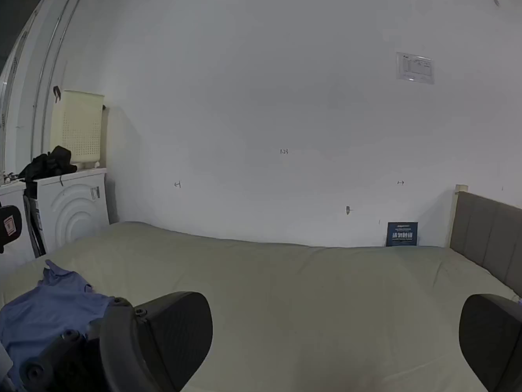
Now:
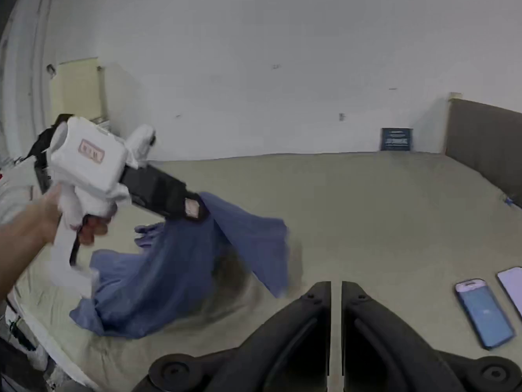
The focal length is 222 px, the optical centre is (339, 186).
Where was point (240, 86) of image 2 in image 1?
[245, 166]
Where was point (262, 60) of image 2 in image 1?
[270, 143]
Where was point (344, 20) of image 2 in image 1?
[357, 108]
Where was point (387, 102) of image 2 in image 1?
[394, 196]
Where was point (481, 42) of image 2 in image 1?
[486, 129]
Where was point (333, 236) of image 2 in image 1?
[350, 359]
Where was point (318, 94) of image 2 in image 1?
[325, 185]
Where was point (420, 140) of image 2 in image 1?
[426, 234]
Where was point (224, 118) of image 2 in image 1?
[225, 197]
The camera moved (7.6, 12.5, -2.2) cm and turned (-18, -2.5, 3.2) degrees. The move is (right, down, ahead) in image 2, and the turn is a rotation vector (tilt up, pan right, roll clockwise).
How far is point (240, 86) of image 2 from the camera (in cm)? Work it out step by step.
Same point in image 1: (245, 166)
Lens distortion: too large to triangulate
Depth by eye: about 103.2 cm
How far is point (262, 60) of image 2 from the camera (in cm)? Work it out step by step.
Same point in image 1: (270, 143)
Lens distortion: too large to triangulate
Depth by eye: about 98.8 cm
